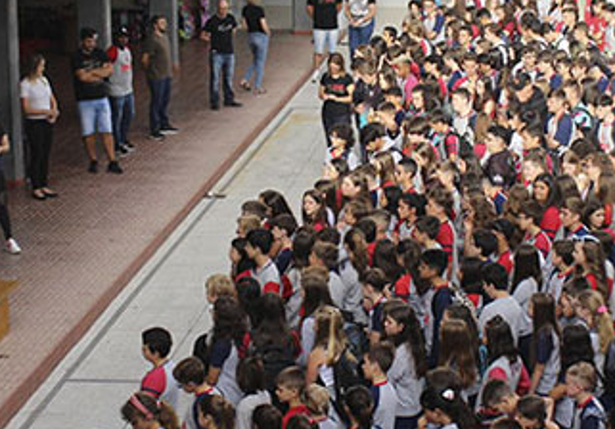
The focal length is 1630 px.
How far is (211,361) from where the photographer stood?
32.2 feet

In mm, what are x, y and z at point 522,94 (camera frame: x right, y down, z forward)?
(2079, -1159, 15716)

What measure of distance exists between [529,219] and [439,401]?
323cm

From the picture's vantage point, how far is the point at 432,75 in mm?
16901

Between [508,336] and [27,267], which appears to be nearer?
[508,336]

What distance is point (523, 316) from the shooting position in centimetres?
1042

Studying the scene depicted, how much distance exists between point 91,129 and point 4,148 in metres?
3.10

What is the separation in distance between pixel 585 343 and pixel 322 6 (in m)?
13.6

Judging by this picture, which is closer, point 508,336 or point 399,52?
point 508,336

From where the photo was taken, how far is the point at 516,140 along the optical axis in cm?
1476

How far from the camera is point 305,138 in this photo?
20730mm

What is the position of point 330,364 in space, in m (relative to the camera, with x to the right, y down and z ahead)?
(0.14, 0.90, 9.92)

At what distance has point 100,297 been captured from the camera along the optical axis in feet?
47.4

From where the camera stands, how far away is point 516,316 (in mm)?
10315

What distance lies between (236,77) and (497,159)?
10669 mm

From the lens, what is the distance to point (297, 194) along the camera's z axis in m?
18.2

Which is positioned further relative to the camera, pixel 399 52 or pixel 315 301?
pixel 399 52

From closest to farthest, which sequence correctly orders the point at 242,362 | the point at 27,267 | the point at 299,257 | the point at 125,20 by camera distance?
the point at 242,362 < the point at 299,257 < the point at 27,267 < the point at 125,20

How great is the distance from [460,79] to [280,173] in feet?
9.97

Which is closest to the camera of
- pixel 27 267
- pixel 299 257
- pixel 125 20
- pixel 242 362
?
pixel 242 362

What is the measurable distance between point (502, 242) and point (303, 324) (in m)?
1.85

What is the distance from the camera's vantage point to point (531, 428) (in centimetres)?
879

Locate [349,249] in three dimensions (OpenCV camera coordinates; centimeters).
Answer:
(29, 24, 1128)
